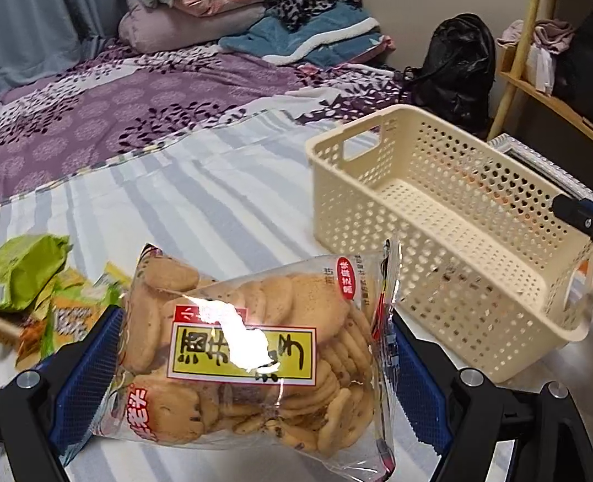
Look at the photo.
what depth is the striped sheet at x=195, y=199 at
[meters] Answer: It's roughly 0.416 meters from the lens.
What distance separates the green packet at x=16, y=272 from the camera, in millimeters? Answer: 233 millimeters from the camera.
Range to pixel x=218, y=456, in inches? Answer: I'd say 8.0 inches.
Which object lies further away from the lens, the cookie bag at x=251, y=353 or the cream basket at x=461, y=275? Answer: The cream basket is deeper.
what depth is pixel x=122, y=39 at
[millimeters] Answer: The depth is 1103 millimeters.
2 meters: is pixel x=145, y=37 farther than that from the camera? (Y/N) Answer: N
